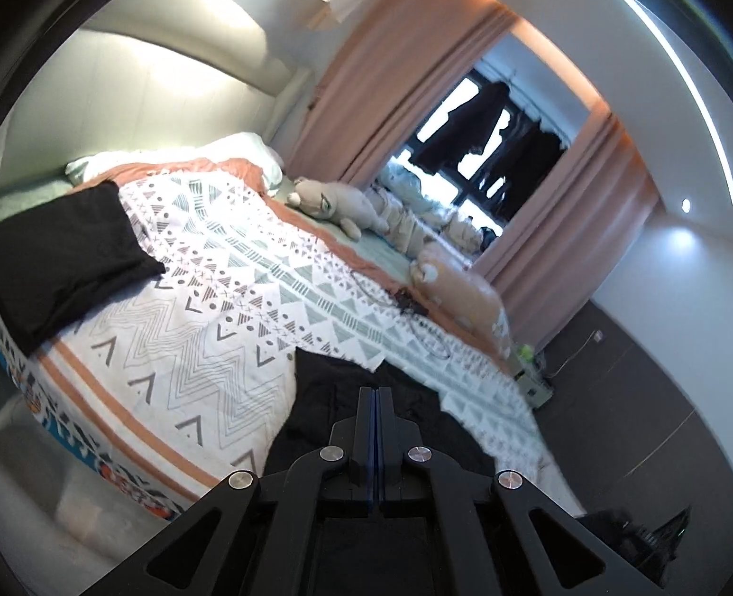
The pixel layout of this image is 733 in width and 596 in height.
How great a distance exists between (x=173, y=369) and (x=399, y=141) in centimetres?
168.3

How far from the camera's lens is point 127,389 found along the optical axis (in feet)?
0.83

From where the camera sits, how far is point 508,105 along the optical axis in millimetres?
1900

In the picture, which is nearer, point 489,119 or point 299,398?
point 299,398

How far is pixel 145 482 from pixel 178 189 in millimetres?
665

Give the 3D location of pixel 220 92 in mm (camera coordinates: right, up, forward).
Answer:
(-598, 859, 864)

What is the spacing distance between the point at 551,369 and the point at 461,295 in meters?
1.23

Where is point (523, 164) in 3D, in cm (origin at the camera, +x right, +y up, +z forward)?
(127.9, 112.0, 196.7)

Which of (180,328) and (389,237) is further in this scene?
(389,237)

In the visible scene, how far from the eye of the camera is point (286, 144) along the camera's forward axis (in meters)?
1.61

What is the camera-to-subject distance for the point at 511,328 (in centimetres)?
200.0

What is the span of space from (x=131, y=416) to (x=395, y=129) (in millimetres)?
1785

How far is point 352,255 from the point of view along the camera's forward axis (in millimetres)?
1213

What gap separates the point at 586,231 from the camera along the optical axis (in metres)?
1.65

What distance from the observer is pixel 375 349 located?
0.75m

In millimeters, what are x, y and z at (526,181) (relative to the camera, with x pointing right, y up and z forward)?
(1292, 971, 1975)

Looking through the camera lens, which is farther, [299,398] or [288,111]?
[288,111]

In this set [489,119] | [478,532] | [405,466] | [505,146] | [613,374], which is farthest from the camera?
[505,146]

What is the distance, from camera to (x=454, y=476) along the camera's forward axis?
0.06 m

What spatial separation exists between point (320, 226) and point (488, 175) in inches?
70.05

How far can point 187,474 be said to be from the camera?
0.785 feet

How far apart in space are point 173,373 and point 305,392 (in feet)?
0.72

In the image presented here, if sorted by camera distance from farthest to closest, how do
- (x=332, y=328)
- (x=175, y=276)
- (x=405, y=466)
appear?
(x=332, y=328)
(x=175, y=276)
(x=405, y=466)
